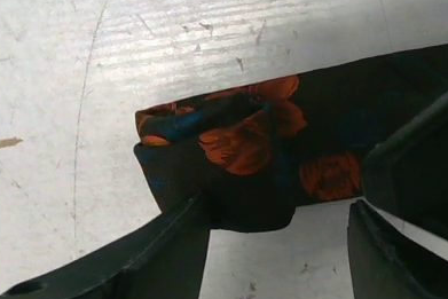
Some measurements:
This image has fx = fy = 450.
(1) Give the straight-line distance between the fabric located at (277, 144) and the tool tip. (Unit: millimetres)
Solution: 21mm.
